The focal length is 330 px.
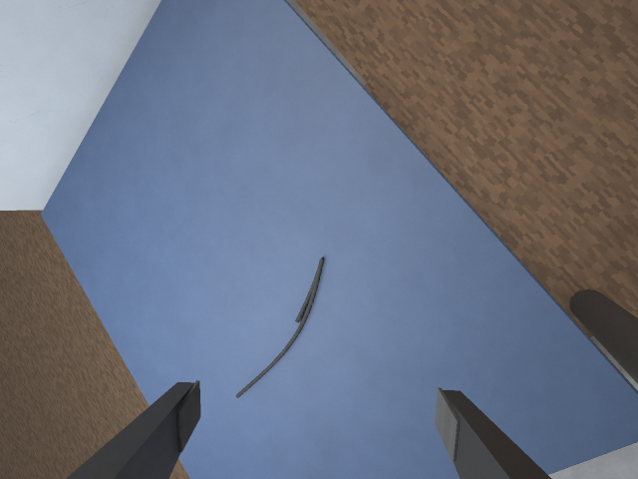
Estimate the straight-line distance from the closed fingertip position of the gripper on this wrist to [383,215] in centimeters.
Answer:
28.7

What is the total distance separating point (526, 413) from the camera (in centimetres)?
34.3

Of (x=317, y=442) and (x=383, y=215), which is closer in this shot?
(x=383, y=215)

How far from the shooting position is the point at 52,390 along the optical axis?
215.7 centimetres

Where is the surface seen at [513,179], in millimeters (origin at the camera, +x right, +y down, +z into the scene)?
(569, -176, 973)

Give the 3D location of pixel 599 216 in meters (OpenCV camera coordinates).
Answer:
(0.757, -0.063, 0.898)

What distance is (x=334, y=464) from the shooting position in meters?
0.45

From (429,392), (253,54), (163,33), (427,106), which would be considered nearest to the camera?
(429,392)

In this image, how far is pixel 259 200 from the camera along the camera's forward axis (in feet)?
1.49

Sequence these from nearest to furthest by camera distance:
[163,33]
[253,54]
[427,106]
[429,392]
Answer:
1. [429,392]
2. [253,54]
3. [163,33]
4. [427,106]

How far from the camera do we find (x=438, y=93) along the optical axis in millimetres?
1036

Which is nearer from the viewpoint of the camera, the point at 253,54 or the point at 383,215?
the point at 383,215

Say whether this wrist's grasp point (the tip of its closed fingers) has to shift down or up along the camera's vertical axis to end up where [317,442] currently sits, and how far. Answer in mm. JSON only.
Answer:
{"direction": "down", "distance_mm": 216}

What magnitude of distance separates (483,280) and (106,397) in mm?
2274

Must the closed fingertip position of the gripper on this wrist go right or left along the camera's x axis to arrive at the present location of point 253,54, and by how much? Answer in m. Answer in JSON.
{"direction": "left", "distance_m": 0.085}

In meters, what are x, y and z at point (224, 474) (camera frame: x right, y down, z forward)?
(-0.151, 0.376, 0.533)

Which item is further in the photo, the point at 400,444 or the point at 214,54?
the point at 214,54

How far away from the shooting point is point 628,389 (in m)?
0.31

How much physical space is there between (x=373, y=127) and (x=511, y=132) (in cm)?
78.7

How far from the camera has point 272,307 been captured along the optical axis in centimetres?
46.3

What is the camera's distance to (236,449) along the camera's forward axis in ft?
1.70

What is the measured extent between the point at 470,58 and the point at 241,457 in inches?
45.15

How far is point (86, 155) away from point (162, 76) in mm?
228

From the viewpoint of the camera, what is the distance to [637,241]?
87.1 cm

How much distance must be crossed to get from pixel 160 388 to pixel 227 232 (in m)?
0.32

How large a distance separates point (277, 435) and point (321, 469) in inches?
2.95

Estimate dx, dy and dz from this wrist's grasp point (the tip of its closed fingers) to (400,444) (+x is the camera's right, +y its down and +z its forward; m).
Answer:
(0.099, 0.188, 0.280)
